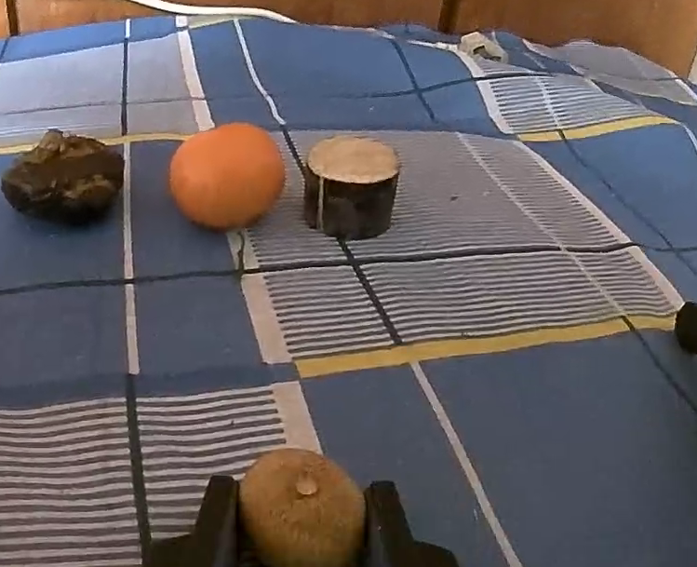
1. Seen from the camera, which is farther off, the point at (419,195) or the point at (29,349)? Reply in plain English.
It's the point at (419,195).
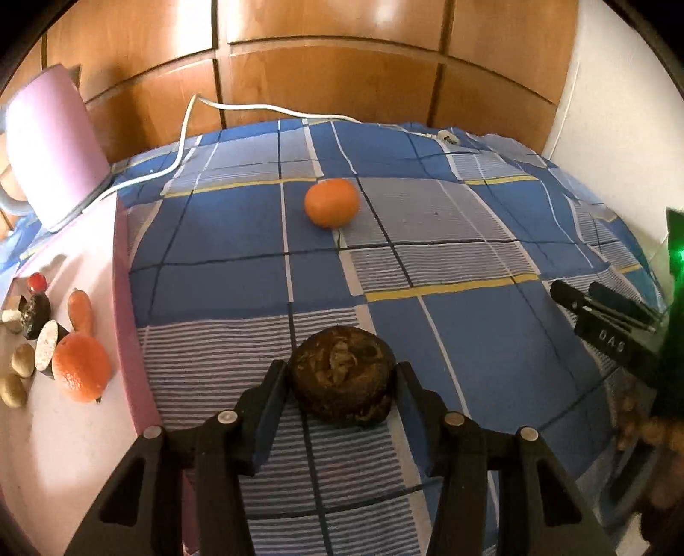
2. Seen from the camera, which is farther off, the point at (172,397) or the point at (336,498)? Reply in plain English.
It's the point at (172,397).
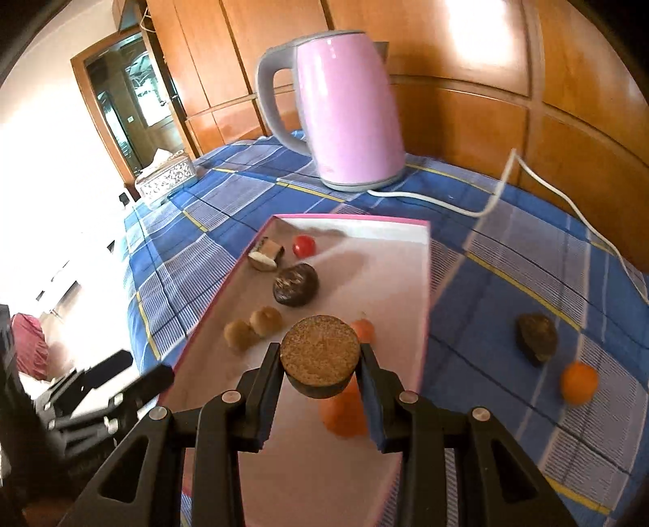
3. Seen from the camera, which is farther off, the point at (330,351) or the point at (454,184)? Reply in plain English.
It's the point at (454,184).
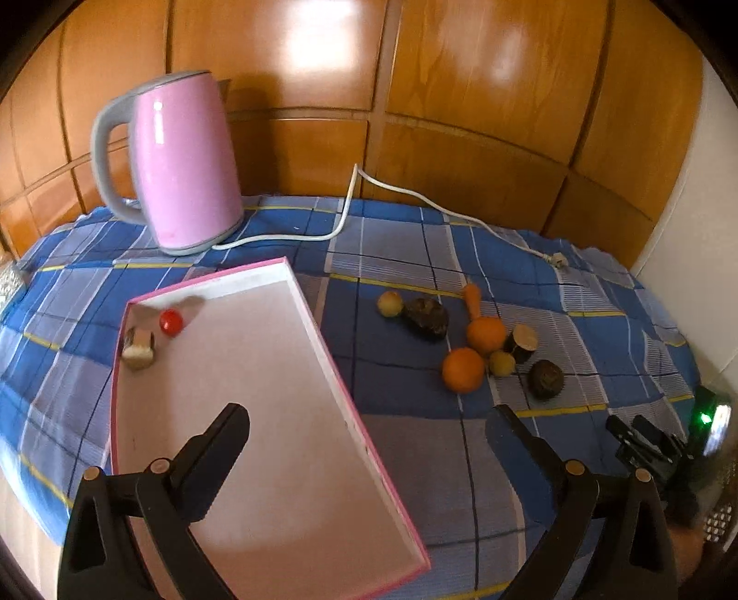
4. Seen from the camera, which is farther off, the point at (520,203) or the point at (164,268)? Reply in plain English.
It's the point at (520,203).
